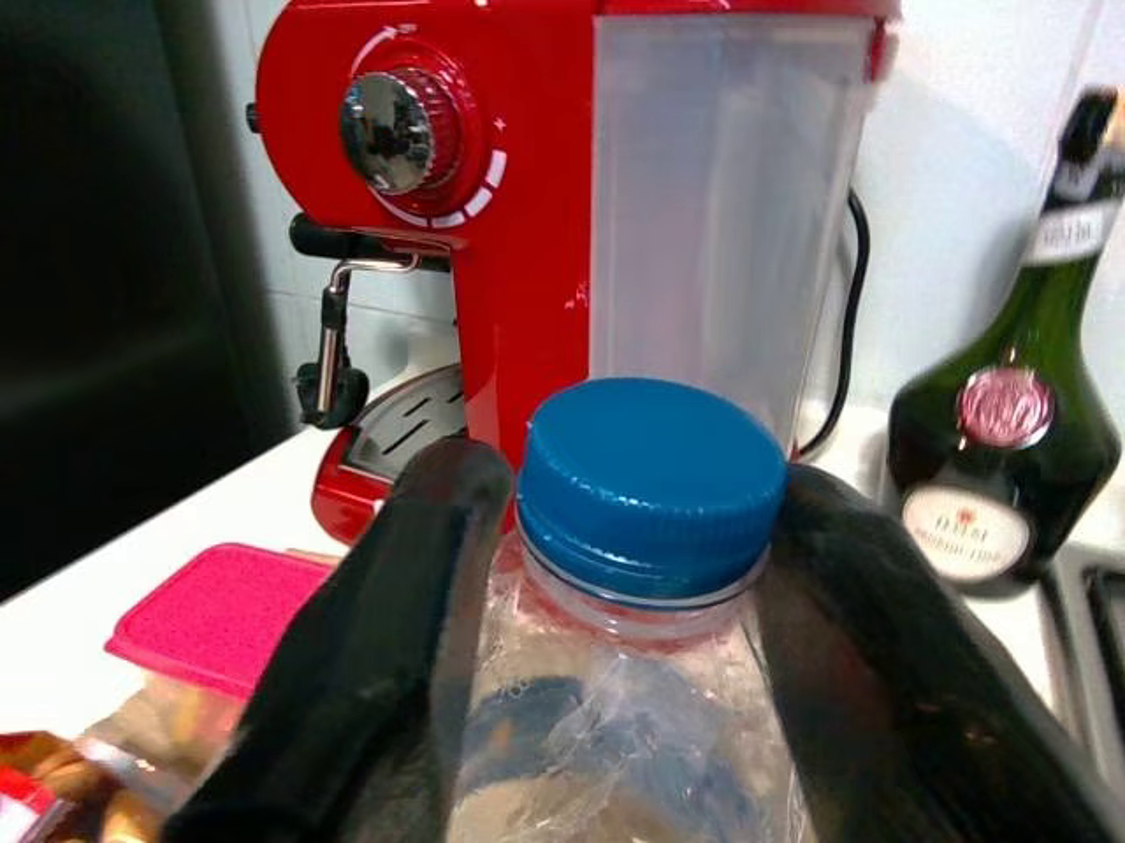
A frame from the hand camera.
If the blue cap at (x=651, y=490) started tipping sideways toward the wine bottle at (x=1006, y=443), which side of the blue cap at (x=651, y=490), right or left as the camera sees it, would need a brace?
right

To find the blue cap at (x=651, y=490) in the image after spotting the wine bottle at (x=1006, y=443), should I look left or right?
left

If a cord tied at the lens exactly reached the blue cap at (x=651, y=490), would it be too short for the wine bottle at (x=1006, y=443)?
yes

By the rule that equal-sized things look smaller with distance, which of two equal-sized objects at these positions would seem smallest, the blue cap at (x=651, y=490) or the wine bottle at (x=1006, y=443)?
the wine bottle

